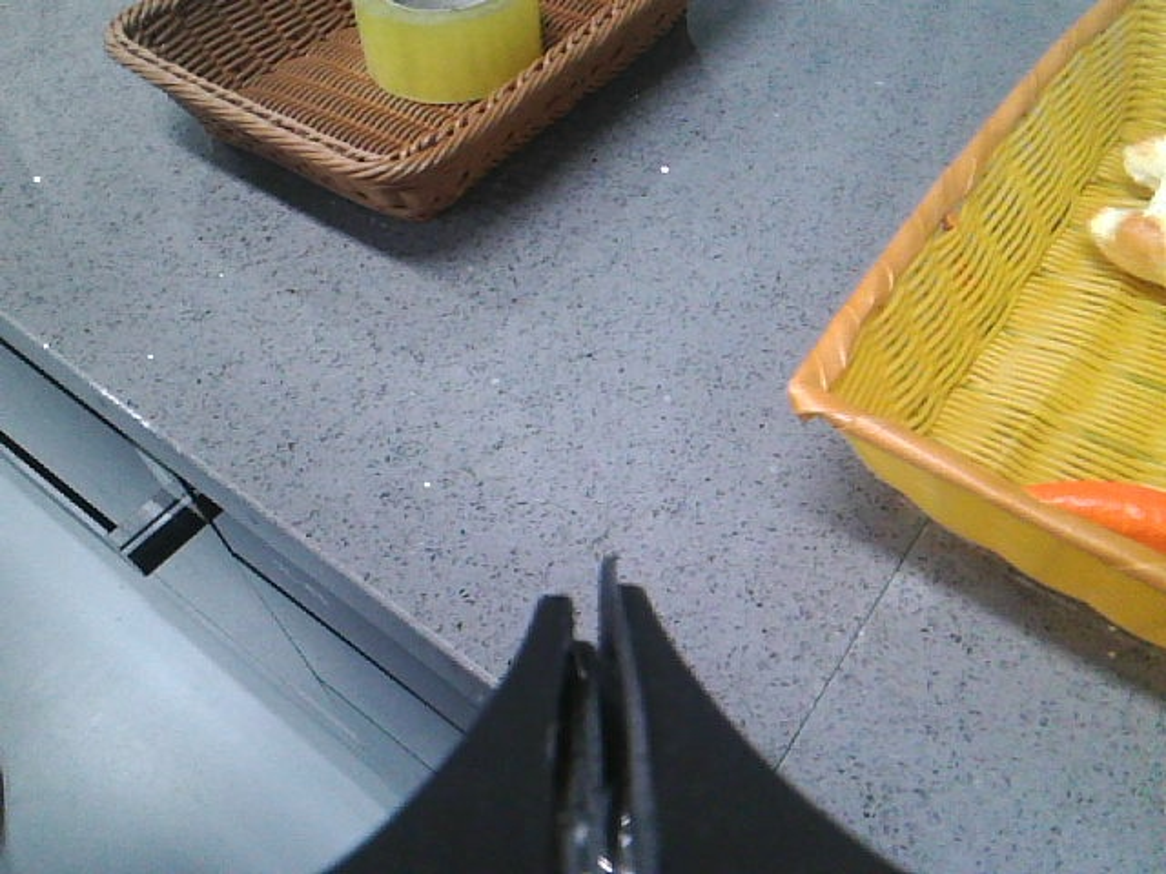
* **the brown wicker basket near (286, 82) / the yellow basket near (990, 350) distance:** 434 mm.
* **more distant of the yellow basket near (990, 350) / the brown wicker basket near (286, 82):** The brown wicker basket.
